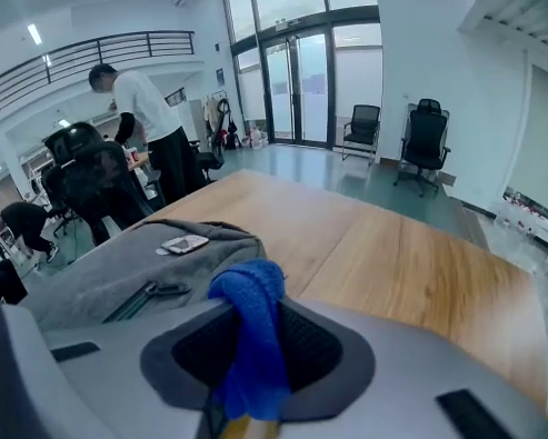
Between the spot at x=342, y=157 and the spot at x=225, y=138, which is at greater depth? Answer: The spot at x=225, y=138 is farther.
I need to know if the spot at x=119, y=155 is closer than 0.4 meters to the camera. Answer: no
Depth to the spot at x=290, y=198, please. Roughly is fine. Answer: Maybe 0.5 meters.
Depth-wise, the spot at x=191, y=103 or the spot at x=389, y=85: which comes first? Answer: The nearer one is the spot at x=389, y=85.
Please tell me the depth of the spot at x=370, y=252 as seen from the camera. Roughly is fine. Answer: About 0.3 meters.
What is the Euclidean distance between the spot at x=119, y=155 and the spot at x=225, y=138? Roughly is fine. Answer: Around 4.1 meters.
